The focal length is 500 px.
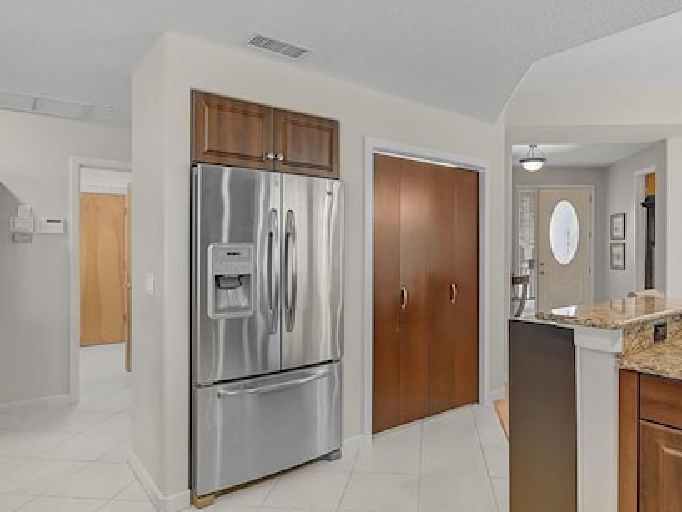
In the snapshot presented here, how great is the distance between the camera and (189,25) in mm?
2446

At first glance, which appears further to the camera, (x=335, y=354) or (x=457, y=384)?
(x=457, y=384)

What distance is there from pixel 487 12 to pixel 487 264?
2280mm

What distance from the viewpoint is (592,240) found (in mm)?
7394

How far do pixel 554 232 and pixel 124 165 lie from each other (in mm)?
6220

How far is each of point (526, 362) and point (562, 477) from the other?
16.7 inches

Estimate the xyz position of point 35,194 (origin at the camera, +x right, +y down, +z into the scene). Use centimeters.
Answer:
(-240, -50, 423)

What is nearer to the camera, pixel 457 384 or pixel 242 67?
pixel 242 67

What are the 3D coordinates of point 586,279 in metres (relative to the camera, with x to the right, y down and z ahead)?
(3.87, 0.37, 7.43)

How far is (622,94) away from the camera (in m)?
4.18

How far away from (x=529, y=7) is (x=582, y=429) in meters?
1.75

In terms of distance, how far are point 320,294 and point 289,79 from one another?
128 centimetres

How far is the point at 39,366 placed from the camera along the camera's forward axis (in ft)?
14.1

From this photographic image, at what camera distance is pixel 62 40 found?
8.89ft

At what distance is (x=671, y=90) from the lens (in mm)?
4074

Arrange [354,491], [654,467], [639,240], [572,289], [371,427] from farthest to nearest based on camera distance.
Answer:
[572,289] → [639,240] → [371,427] → [354,491] → [654,467]

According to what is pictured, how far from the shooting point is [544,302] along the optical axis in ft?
25.5

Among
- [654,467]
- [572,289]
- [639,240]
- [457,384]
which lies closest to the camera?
[654,467]

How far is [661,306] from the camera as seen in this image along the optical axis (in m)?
2.01

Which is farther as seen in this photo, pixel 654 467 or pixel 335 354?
pixel 335 354

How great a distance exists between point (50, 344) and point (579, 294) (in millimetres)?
6895

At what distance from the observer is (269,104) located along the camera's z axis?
2.84 metres

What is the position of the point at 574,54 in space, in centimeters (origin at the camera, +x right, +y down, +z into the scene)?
(172, -148, 344)
